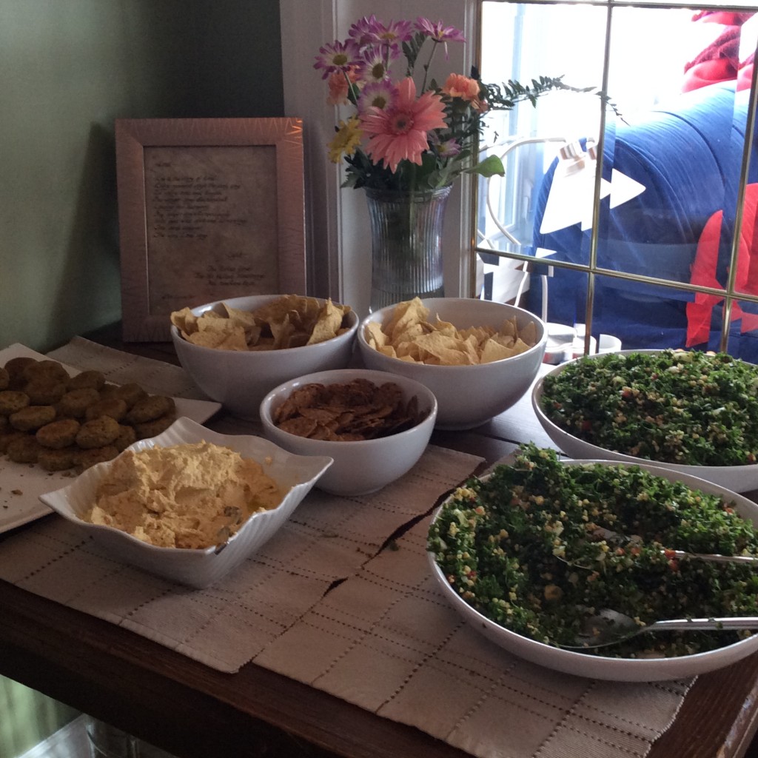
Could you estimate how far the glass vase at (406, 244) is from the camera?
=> I'd say 1.61 m.
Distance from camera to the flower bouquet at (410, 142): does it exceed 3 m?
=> no
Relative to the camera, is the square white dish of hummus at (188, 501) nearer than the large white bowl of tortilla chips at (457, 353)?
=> yes
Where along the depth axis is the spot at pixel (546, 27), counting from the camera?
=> The spot at pixel (546, 27) sits about 1.65 m away.
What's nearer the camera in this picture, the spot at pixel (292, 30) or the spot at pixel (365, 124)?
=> The spot at pixel (365, 124) is nearer the lens.
